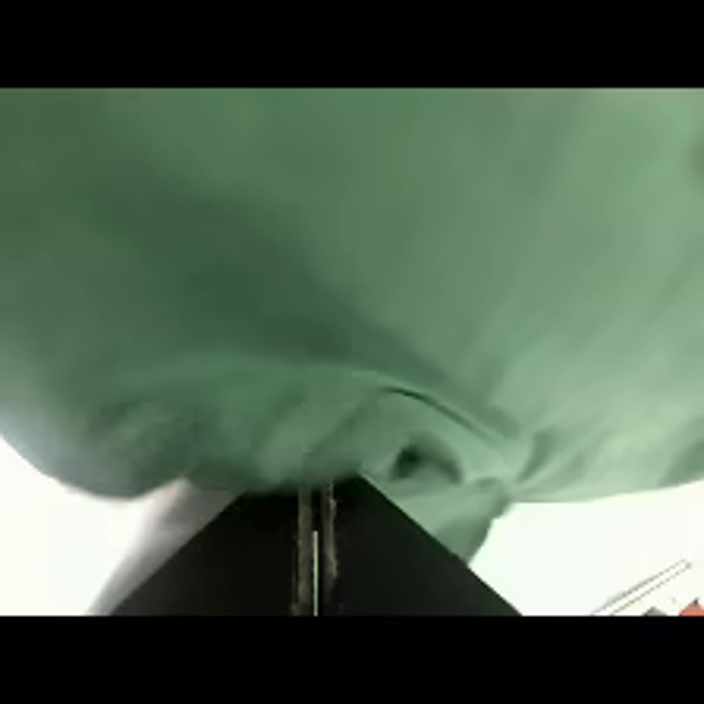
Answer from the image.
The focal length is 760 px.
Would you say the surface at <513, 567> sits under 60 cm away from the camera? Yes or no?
yes
